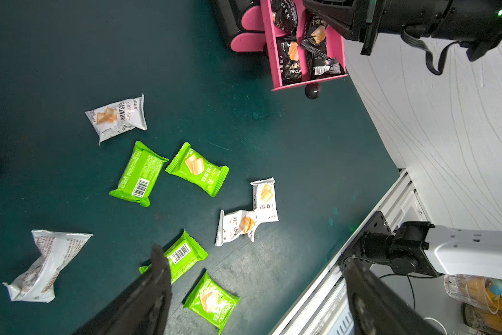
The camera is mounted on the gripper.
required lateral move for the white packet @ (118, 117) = Left
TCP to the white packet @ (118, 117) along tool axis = 21.5 cm
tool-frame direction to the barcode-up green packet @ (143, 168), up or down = Down
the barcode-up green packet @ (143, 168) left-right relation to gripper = Left
